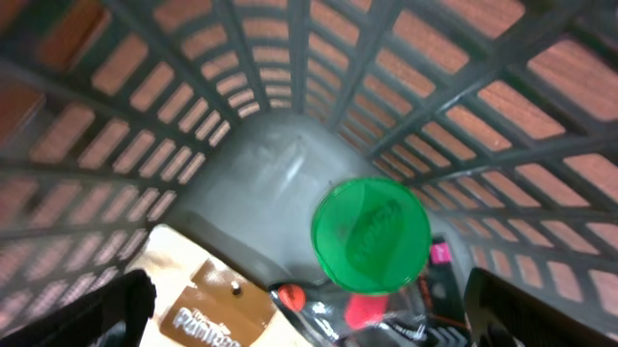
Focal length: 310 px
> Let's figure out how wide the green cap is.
7 cm
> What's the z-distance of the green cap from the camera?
18 cm
